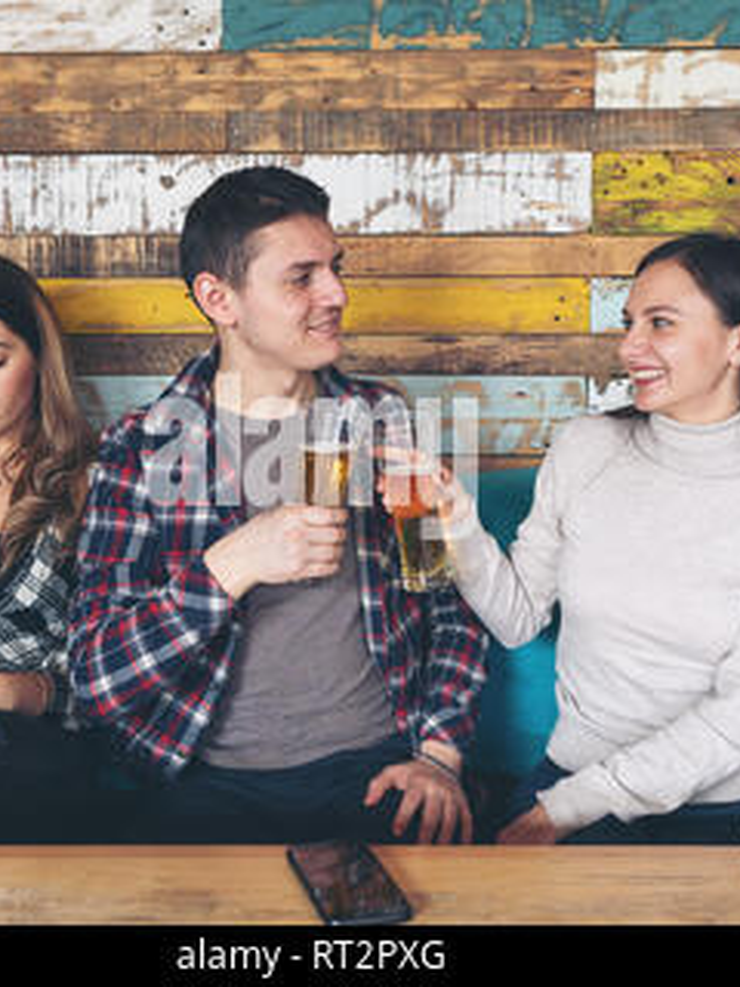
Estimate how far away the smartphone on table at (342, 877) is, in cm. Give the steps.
Edge pixels: (287, 849), (412, 917)
Actual size ~ 14.3 cm
Size in pixels = sqrt((412 - 287)**2 + (917 - 849)**2) = 142 px
Focal length ~ 1080 px
Distance from the camera = focal length * actual size / size in pixels = 1080 * 14.3 / 142 = 108.8 cm
